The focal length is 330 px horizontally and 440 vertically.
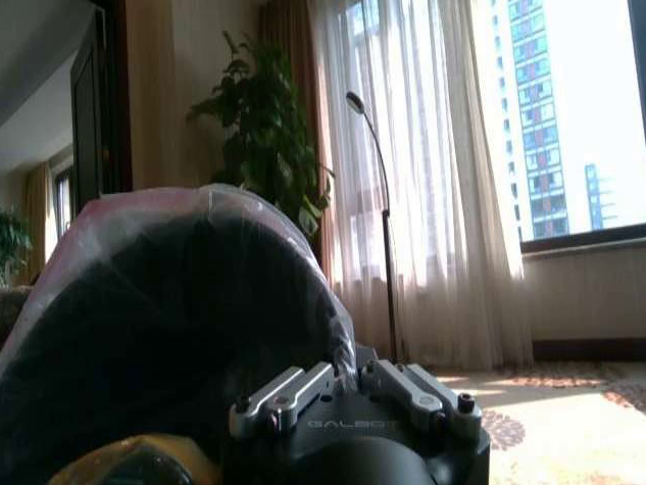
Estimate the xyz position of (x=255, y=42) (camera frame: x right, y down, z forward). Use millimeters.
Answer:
(-551, -1226, 2729)

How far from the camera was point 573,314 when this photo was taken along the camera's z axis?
1.818 meters

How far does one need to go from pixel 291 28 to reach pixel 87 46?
57.69 inches

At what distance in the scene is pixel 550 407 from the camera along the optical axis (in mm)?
1307

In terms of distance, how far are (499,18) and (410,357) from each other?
1.773 meters

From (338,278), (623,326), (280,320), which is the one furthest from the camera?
(338,278)

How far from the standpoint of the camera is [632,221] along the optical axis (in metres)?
1.826

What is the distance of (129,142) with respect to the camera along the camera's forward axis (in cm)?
213.8

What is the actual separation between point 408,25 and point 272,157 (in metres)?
1.237

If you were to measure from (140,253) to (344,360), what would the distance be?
0.138 m

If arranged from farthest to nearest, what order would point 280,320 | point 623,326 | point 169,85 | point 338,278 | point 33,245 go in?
point 33,245, point 338,278, point 169,85, point 623,326, point 280,320

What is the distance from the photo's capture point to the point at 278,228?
0.222 meters

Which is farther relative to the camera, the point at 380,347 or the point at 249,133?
the point at 380,347

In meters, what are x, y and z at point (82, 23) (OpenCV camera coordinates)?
(-1.995, -1.356, 2.766)

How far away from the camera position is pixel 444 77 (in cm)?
214.5

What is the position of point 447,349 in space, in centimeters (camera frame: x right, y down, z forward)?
(77.8, 50.3, 205.3)

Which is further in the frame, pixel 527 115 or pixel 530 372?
pixel 527 115

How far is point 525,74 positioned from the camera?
82.34 inches

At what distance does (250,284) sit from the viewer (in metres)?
0.221

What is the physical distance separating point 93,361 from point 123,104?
238.0 cm

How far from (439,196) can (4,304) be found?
3091 mm

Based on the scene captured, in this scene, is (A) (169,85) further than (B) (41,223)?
No

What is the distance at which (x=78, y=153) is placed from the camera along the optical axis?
251.0 cm
